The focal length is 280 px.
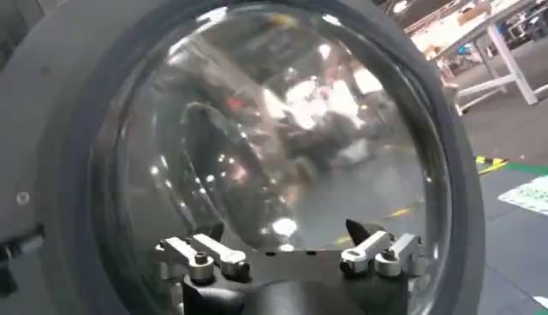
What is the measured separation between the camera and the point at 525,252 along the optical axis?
85.6 centimetres

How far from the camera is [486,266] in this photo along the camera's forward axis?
879 millimetres

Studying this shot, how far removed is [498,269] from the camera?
2.770 ft

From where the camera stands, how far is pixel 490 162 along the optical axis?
1689mm

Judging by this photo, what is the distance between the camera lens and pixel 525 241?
89.3 centimetres

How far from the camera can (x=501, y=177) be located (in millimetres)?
1415

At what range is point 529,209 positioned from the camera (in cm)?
103.9

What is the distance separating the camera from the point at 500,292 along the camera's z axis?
76.2cm

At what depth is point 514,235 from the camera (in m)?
0.949
